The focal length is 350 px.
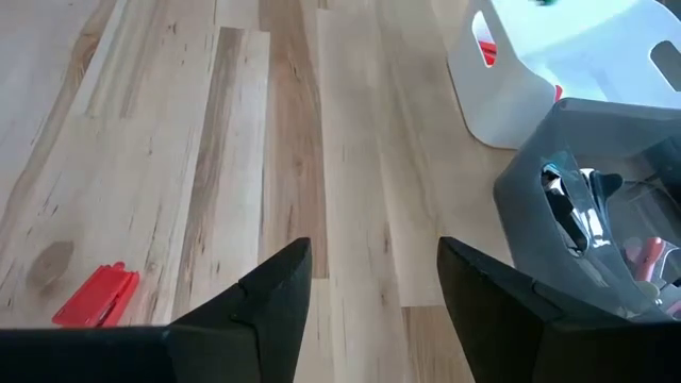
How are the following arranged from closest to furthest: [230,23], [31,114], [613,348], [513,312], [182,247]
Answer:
[613,348]
[513,312]
[182,247]
[31,114]
[230,23]

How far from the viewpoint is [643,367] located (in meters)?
0.041

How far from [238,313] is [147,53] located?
0.287 metres

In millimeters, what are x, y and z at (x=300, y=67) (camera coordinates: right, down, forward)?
(-41, -109, 300)

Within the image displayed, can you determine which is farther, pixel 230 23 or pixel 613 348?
pixel 230 23

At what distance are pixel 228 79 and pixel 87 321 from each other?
0.194 m

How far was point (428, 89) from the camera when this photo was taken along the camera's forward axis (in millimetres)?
319

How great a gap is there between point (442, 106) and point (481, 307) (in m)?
0.260

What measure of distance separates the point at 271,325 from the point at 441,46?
358mm

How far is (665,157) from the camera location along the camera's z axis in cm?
30.5

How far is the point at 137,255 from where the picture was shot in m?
0.196

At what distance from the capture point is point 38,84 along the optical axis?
0.238 metres

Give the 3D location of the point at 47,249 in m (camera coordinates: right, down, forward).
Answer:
(-0.166, 0.032, 0.188)

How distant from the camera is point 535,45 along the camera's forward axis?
352 mm

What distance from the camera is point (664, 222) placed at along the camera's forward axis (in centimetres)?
28.9

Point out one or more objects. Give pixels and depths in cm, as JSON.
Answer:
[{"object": "red stapler", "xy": [97, 295], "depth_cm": 16.5}, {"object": "wooden tabletop", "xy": [214, 139], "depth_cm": 24.5}, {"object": "grey bin", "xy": [596, 228], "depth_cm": 17.8}]

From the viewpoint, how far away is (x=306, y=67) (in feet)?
0.990

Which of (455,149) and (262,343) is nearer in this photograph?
(262,343)
